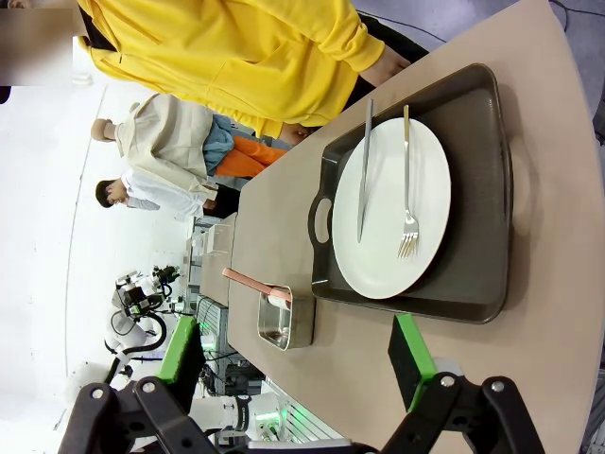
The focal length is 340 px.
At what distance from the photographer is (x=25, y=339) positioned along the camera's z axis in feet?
11.45

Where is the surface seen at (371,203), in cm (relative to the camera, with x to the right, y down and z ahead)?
(10.4, -4.5, 51.8)

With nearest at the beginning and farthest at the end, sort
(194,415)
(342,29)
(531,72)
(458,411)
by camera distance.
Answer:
(458,411)
(531,72)
(342,29)
(194,415)

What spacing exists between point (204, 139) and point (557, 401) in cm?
205.6

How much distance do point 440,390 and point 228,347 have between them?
219.5cm

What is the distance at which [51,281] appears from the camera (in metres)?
3.76

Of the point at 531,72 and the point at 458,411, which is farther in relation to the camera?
the point at 531,72

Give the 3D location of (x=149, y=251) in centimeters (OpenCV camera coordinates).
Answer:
(-211.4, 24.3, 439.7)

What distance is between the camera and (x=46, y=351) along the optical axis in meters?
3.62

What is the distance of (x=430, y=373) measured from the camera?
9.9 cm

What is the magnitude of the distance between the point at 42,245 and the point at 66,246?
0.39 meters

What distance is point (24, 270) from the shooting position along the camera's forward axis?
3575 millimetres

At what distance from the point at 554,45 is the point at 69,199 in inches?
199.46

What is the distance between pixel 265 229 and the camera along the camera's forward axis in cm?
99.1

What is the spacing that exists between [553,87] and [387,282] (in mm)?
322

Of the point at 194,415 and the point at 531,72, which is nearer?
the point at 531,72

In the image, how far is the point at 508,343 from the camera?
0.29 m

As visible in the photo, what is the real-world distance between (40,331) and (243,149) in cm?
402.8

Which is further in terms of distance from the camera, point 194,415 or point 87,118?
point 87,118

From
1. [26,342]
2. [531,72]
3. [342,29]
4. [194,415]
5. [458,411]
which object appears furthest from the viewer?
[26,342]

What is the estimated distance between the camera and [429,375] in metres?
0.10

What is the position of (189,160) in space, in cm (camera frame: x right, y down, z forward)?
(-68.0, -43.4, 194.0)

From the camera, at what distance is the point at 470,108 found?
37.7 cm
